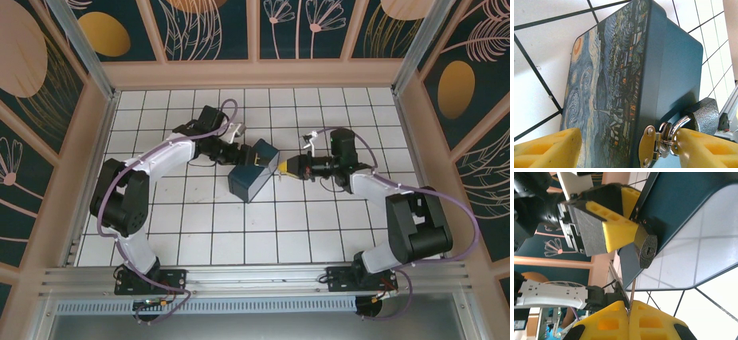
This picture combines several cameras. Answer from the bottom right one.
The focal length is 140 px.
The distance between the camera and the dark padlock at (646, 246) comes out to 0.120m.
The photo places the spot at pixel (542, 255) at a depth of 0.719m.
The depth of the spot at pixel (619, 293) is 0.562m.
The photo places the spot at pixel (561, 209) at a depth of 0.164m.
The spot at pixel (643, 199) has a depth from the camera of 0.150m.
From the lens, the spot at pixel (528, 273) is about 0.733m away.
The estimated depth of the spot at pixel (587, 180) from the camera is 0.193m.
